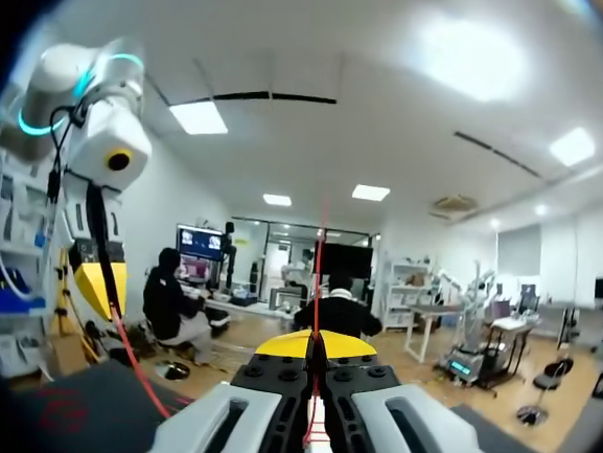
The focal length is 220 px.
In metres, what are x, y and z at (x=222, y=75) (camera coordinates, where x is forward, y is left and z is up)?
(1.504, 0.711, 1.311)

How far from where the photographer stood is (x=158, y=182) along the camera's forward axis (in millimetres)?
2723

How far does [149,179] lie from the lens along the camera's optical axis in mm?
2511

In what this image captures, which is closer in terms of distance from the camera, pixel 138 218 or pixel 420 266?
pixel 138 218

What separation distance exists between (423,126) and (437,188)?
5.339 ft

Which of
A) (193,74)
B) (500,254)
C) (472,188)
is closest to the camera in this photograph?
(193,74)

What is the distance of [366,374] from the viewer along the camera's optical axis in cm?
5.9

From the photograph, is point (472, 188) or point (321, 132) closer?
point (321, 132)

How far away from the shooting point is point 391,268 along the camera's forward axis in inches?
169.83

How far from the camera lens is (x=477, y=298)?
2074 mm

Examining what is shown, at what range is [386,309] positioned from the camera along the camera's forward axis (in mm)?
4151

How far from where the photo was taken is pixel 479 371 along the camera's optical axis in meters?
1.368

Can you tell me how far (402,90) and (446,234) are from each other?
4253mm

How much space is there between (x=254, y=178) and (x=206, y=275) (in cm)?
209.7

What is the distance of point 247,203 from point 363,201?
2.729 meters

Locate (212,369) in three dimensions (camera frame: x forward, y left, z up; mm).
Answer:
(1752, 927, -1422)

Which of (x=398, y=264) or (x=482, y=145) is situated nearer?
(x=482, y=145)

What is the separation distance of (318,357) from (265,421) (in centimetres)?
5.3

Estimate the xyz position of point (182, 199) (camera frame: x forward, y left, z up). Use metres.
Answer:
(3.520, 2.134, 0.500)

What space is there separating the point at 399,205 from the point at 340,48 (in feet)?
11.441

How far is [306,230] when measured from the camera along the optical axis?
4.917 m

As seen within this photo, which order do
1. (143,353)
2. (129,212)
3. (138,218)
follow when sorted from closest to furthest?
(143,353), (129,212), (138,218)

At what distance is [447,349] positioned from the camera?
7.110ft
